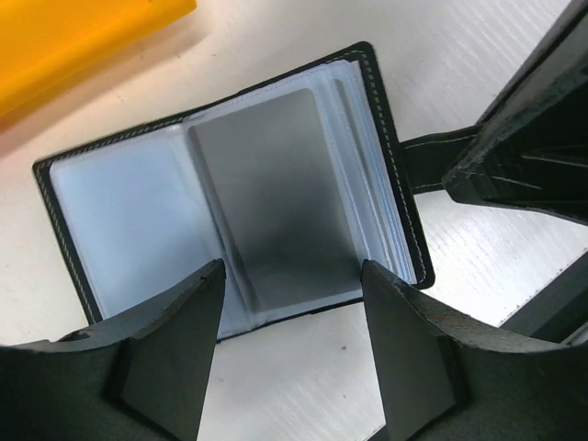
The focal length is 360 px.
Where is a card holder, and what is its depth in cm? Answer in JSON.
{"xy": [278, 178], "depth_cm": 14.6}
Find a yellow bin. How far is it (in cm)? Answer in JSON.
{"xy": [51, 39], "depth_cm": 12.8}
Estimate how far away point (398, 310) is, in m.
0.097
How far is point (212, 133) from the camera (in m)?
0.147
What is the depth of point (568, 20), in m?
0.079
